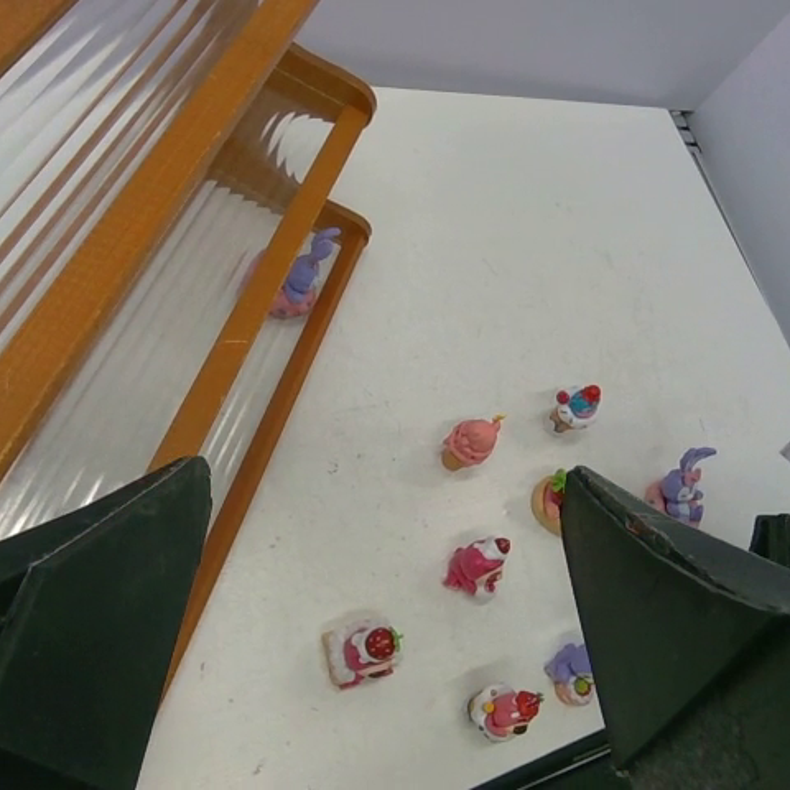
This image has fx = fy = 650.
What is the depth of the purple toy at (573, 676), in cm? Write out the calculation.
True span ≈ 4.9 cm
Edge pixels: (560, 650), (586, 703)
Span in the image = sqrt((586 - 560)^2 + (703 - 650)^2) = 59 px
Depth = focal length * true span / span in the image = 650 * 4.9 / 59 = 54.0 cm
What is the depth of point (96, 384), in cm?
34.9
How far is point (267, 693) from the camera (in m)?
0.462
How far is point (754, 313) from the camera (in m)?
0.832
